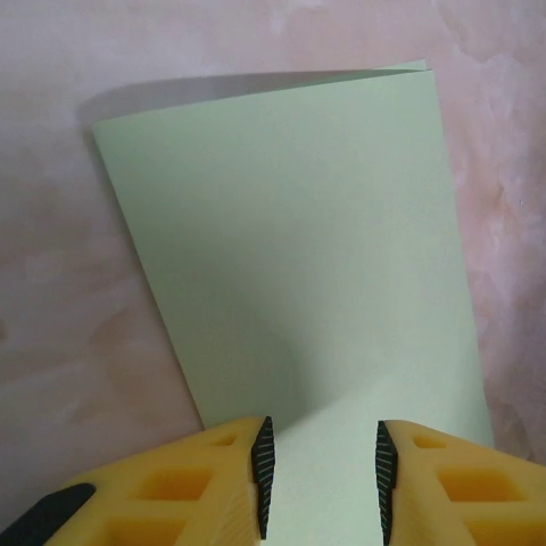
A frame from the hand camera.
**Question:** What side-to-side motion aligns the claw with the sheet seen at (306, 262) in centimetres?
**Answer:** 0.4 centimetres left

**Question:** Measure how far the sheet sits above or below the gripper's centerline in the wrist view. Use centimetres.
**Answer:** 2.9 centimetres up

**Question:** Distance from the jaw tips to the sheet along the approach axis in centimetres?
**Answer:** 2.5 centimetres

